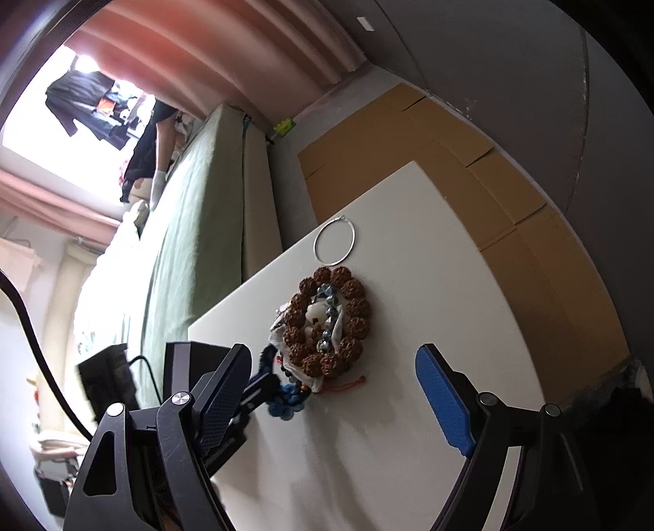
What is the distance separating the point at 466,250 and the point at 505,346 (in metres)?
0.073

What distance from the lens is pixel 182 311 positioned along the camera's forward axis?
0.439 metres

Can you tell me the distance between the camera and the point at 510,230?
49.8 centimetres

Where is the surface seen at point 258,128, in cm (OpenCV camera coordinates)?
(-44.8, -95.3, 131.6)

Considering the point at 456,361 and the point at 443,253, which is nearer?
the point at 456,361

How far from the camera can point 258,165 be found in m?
1.001

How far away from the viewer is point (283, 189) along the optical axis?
113.9 cm

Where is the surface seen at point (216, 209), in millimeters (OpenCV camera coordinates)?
(-321, -202, 635)

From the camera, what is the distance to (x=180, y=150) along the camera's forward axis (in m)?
1.219

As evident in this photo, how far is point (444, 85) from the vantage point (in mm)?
602

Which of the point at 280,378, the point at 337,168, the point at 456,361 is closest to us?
the point at 456,361

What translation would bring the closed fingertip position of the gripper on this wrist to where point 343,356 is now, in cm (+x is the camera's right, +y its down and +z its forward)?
(0.8, 1.7, 4.6)

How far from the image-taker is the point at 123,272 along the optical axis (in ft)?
3.422

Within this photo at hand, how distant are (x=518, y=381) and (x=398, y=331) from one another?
9.6cm

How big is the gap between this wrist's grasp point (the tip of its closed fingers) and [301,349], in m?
0.072

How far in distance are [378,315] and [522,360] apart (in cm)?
11.5

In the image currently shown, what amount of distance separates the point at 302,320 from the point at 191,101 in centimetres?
155.5

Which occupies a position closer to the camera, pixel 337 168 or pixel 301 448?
pixel 301 448

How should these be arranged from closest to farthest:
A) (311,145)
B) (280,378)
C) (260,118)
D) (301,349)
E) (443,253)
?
(443,253)
(301,349)
(280,378)
(311,145)
(260,118)

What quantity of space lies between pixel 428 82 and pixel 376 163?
426 millimetres

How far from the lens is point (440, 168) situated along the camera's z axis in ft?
2.194

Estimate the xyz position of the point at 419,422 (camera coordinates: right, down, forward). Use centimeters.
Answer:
(6.2, 9.9, 14.8)

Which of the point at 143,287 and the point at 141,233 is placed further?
the point at 141,233

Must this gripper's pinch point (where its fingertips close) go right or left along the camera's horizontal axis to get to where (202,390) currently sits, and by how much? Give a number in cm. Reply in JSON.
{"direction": "left", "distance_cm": 4.9}

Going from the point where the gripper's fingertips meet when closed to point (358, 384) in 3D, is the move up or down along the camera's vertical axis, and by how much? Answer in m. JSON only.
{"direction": "down", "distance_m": 0.045}

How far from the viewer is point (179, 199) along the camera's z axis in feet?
2.532

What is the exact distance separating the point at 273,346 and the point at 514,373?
0.191 m
